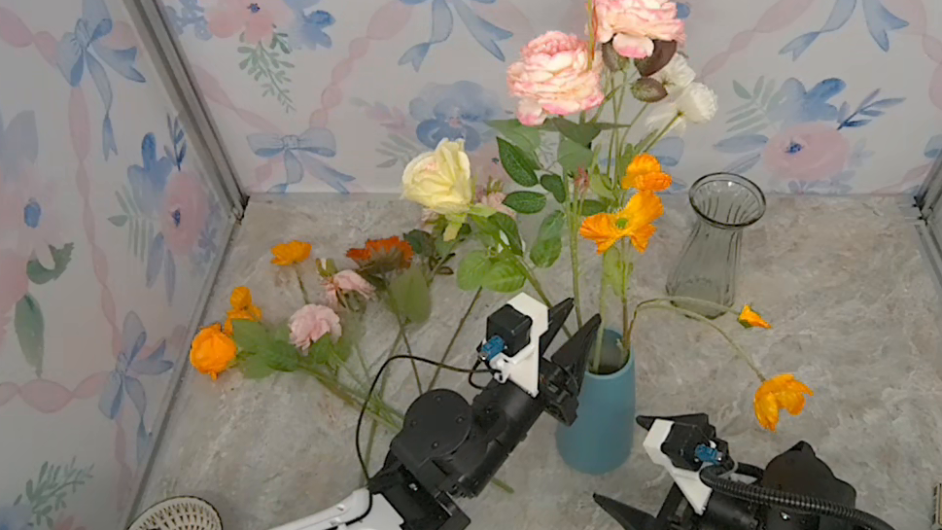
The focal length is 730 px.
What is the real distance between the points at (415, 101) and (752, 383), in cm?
65.5
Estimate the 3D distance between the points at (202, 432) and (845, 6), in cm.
104.9
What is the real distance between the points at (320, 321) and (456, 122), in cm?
38.2
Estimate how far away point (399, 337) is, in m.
1.040
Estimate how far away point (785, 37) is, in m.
1.043
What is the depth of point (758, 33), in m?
1.038
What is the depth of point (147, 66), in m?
1.013
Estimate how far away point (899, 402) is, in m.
0.997
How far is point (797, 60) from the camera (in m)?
1.070
